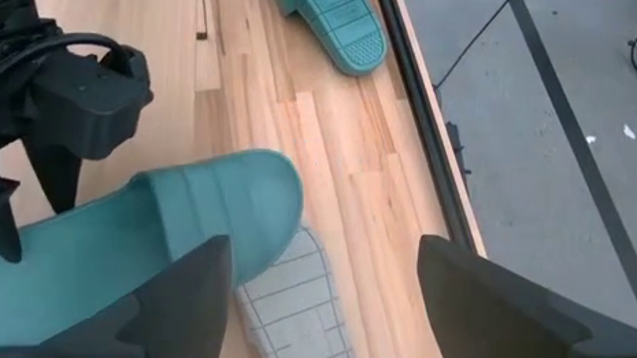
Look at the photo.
how far is the grey slide seen at <300, 307> from the spot at <308, 290> in real life
(Unit: mm) Use a full sentence.
Answer:
From the spot at <308, 290> to the grey slide seen at <300, 307> it is 19 mm.
need distance the spot at <92, 155> to the spot at <17, 301>
(Unit: mm) Use a full sentence.
Answer:
The spot at <92, 155> and the spot at <17, 301> are 129 mm apart.
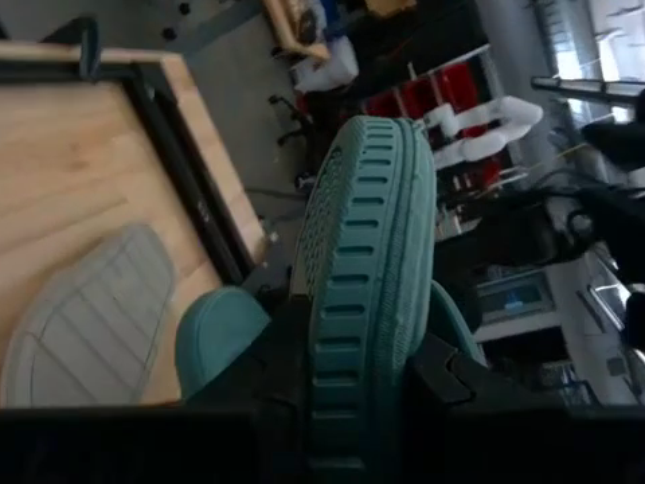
how far is the sole seen at <351, 352> from the spot at <223, 101> in real life
(Unit: mm) Use a full sentence.
Answer:
From the spot at <223, 101> to the sole seen at <351, 352> it is 2978 mm.
need distance the spot at <31, 230> to the spot at <518, 131>
(Unit: mm) Use a full sentence.
Answer:
The spot at <31, 230> and the spot at <518, 131> are 2194 mm apart.
